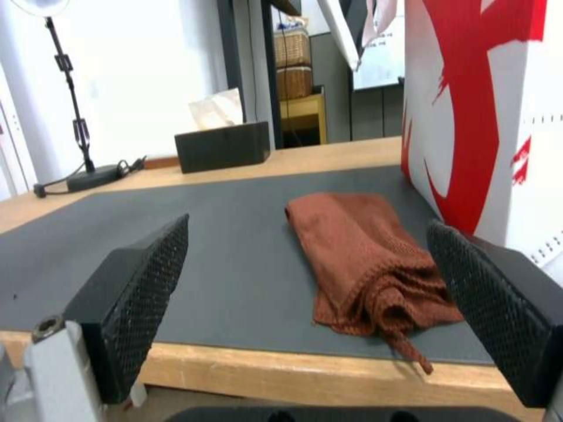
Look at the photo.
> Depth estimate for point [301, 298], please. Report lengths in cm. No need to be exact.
24 cm
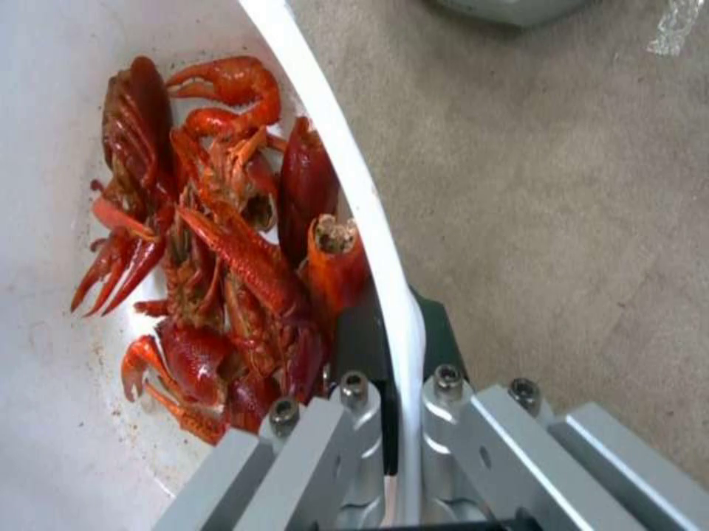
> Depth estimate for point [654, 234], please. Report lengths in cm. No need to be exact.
59 cm
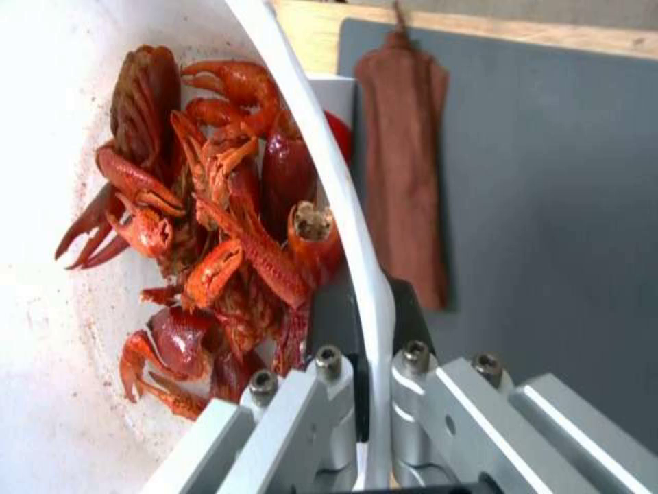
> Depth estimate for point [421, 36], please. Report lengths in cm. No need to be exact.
33 cm
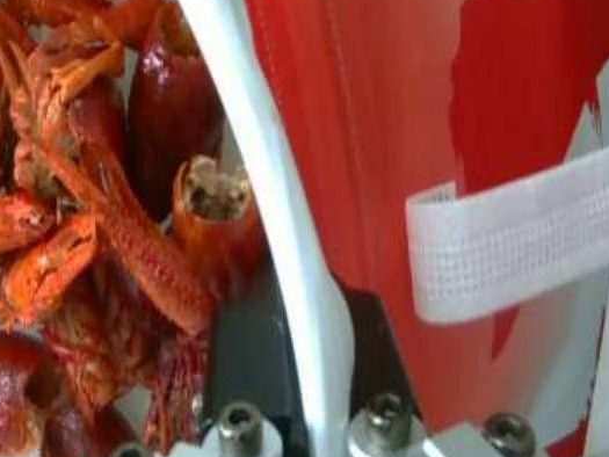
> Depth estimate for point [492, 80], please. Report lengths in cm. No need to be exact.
23 cm
